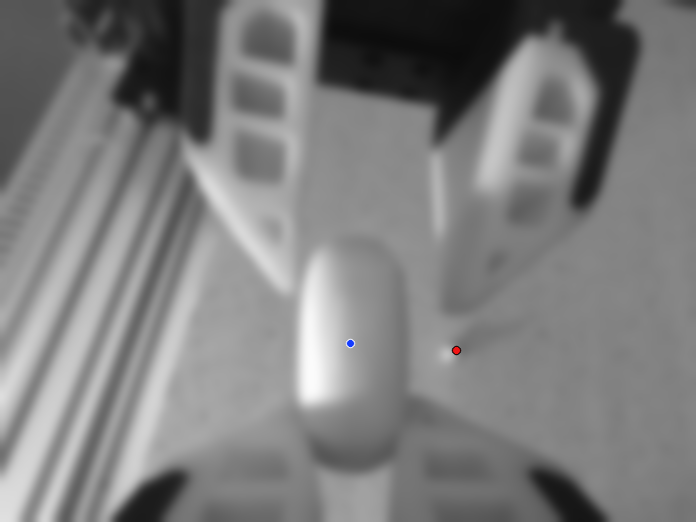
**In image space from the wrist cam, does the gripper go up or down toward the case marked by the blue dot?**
up

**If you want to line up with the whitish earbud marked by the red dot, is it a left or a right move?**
right

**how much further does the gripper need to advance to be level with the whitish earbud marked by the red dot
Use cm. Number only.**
19.4

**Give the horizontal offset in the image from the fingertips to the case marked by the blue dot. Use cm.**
left 0.1

